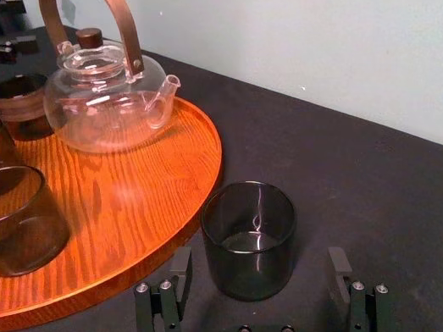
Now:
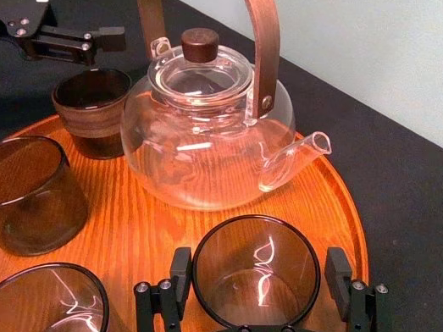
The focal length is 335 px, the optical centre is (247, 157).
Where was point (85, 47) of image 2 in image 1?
[7, 50]
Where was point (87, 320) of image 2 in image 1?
hidden
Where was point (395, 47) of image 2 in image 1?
[239, 33]
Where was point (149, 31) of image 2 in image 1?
[54, 36]
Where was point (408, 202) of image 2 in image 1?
[257, 126]
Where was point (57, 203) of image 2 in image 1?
[3, 154]
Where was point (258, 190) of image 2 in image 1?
[149, 128]
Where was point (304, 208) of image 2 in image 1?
[186, 140]
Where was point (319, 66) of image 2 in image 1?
[198, 59]
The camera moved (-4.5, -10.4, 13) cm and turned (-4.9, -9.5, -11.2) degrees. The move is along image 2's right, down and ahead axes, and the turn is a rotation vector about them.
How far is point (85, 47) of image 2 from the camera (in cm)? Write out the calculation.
Same point in image 1: (7, 50)
Lens distortion: small
Corrected for the turn = (7, 50) rotated by (4.9, 9.5, 11.2) degrees = (101, -8)
Shift in y = -8 - 47 = -55 px
Pixels from centre = -8 - 157 = -165 px
Depth = (focal length · move down - pixels from centre · move ahead) / shift = (335 · (-10.4) - (-165) · 13) / (-55) = (-3484 - (-2145)) / (-55) = -1339 / (-55) = 24.3 cm
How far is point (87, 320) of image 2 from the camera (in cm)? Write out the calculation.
Same point in image 1: hidden, so can't triangulate
Estimated depth ≈ 20.7 cm
